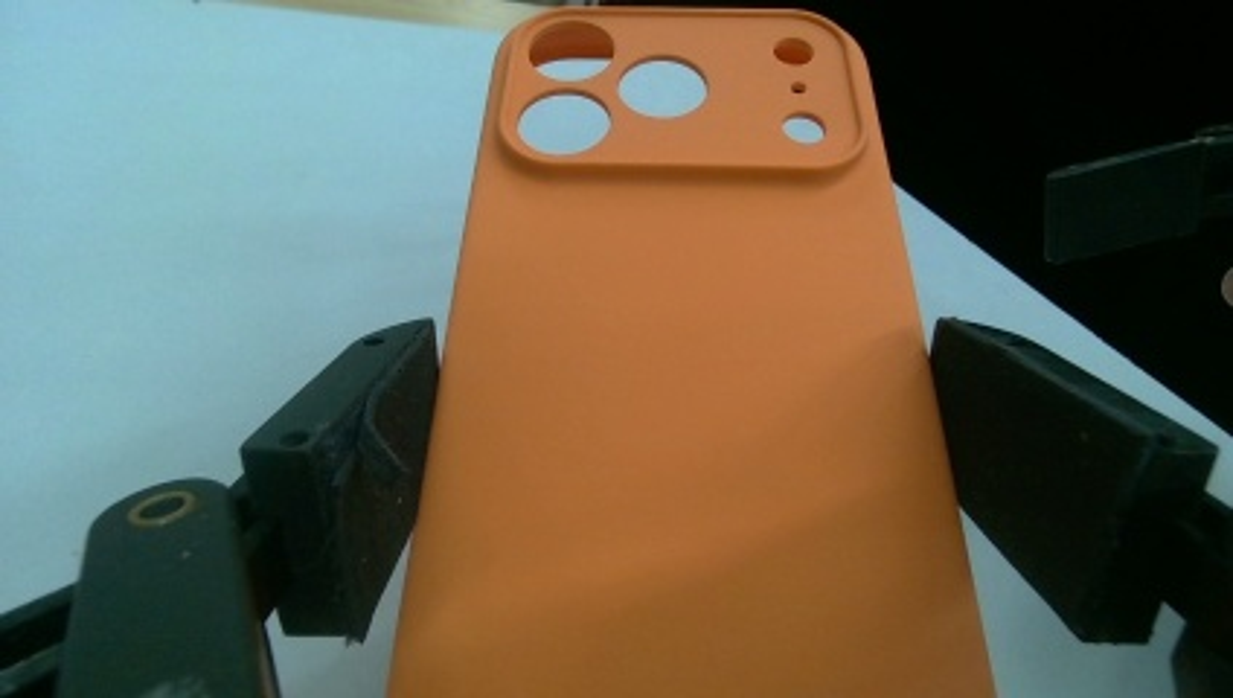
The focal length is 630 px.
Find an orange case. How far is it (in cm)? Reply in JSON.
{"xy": [687, 539], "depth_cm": 7.4}
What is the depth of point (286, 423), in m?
0.07
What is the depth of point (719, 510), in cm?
7.5
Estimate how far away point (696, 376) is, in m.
0.08
